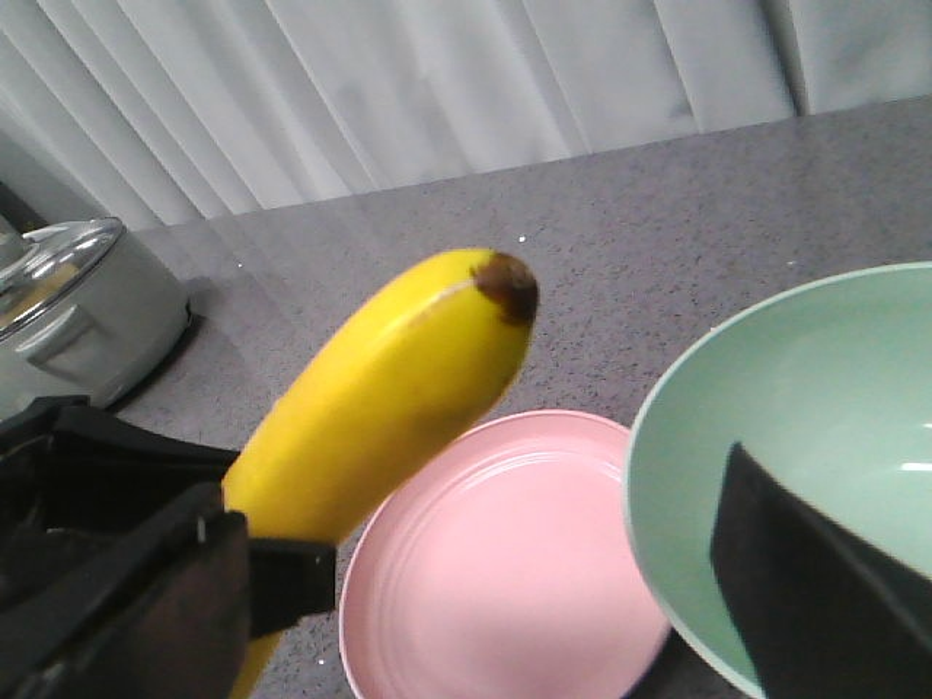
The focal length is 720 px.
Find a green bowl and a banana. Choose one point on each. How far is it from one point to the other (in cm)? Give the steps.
Green bowl: pixel (817, 377), depth ≈ 33.7 cm
Banana: pixel (428, 356), depth ≈ 14.7 cm
Gap in the image plane ≈ 17.3 cm
Depth gap = 33.7 - 14.7 = 19.0 cm
Straight-line distance = √(gap in the image plane² + depth gap²) = √(17.3² + 19.0²) = 25.7 cm
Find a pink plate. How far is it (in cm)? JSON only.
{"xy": [492, 586], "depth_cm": 39.7}
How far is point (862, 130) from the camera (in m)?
0.564
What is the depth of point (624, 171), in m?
0.687
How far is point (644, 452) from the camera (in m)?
0.307
